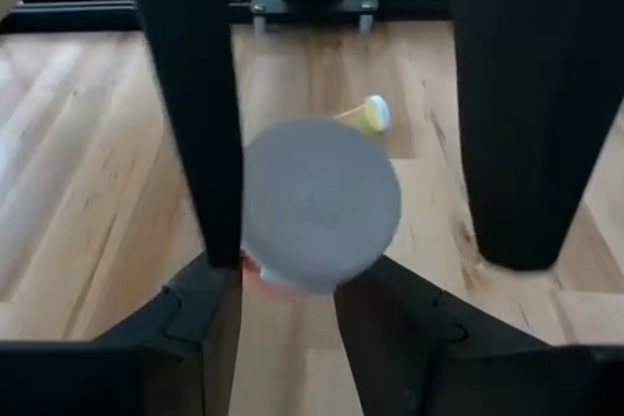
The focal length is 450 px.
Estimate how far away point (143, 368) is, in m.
0.034
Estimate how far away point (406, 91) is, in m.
0.367
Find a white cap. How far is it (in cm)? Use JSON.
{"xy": [322, 190], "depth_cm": 7.2}
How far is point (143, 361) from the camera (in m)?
0.034
